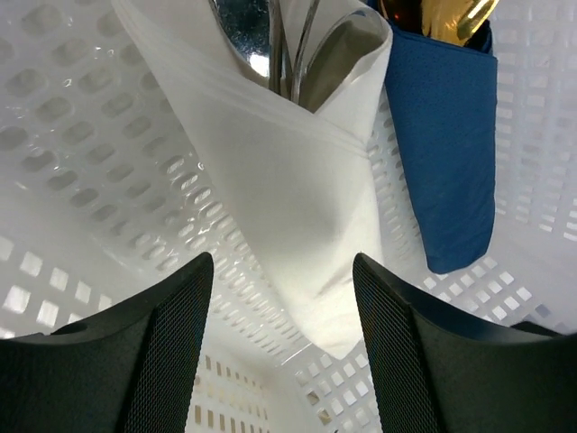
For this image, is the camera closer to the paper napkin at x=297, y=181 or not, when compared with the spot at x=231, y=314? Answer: yes
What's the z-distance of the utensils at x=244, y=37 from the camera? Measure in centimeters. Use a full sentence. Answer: The distance between the lens and the utensils at x=244, y=37 is 10.7 centimetres.
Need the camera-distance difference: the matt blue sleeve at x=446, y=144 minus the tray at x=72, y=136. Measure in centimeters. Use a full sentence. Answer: Measured from the camera, the matt blue sleeve at x=446, y=144 sits behind the tray at x=72, y=136 by 4.9 centimetres.
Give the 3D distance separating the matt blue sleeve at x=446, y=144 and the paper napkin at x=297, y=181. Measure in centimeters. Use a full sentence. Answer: Between the matt blue sleeve at x=446, y=144 and the paper napkin at x=297, y=181, the distance is 8.7 centimetres.
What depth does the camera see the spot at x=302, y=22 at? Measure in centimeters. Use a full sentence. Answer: Looking through the camera, the spot at x=302, y=22 is about 11.0 centimetres away.
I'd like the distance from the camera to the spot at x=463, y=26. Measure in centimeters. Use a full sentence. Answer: Seen from the camera, the spot at x=463, y=26 lies at a depth of 12.8 centimetres.
